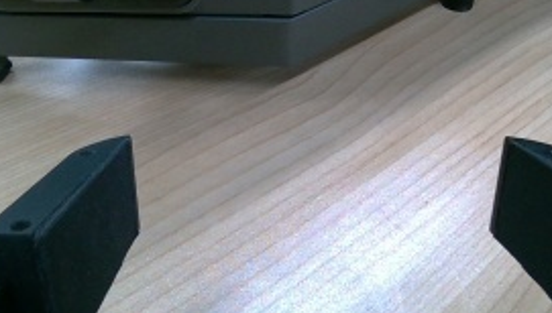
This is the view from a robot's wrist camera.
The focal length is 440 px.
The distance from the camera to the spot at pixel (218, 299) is 11.4 cm.
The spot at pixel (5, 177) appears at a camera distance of 13.9 cm.
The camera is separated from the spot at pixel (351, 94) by 16.9 cm.
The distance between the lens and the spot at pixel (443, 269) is 12.0 cm.
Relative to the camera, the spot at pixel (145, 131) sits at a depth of 15.5 cm.
